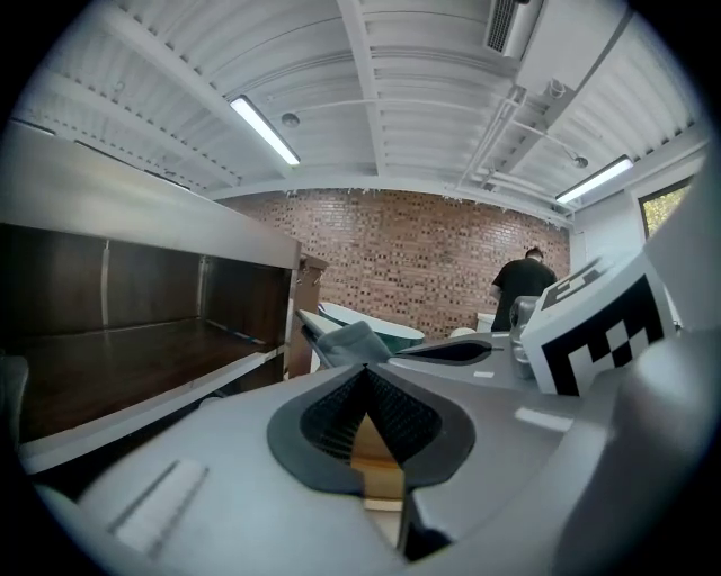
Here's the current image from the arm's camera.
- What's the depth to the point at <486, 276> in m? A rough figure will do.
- It's roughly 2.1m from the lens.
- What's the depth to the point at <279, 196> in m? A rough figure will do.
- It's roughly 2.7m from the lens.
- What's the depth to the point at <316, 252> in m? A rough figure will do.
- It's roughly 2.5m from the lens.
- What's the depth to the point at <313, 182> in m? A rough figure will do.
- It's roughly 2.6m from the lens.
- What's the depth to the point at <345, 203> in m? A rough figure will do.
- It's roughly 2.5m from the lens.
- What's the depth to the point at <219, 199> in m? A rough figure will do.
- It's roughly 3.0m from the lens.
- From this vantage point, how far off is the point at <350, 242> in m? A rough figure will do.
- The depth is 2.4m.
